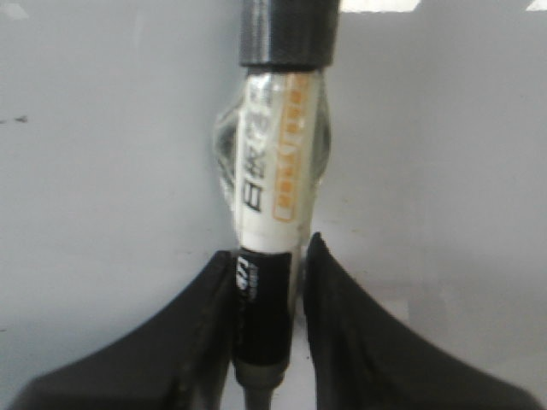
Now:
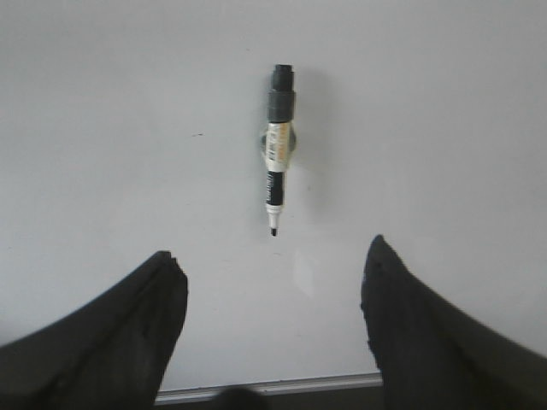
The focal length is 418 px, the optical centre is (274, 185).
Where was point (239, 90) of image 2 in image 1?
out of view
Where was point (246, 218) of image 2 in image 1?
hidden
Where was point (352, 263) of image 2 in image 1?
out of view
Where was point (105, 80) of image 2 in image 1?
out of view
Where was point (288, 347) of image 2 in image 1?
out of view
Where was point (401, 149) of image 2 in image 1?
out of view
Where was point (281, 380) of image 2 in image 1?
out of view
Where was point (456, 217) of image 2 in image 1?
out of view
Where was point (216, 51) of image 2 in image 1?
out of view
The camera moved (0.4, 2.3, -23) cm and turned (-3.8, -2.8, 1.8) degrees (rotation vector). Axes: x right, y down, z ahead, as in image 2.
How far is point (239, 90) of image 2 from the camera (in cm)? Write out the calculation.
In image 1: out of view, so can't triangulate
Depth ≈ 32.4 cm
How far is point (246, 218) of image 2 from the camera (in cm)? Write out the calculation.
In image 1: hidden, so can't triangulate
Depth ≈ 37.0 cm
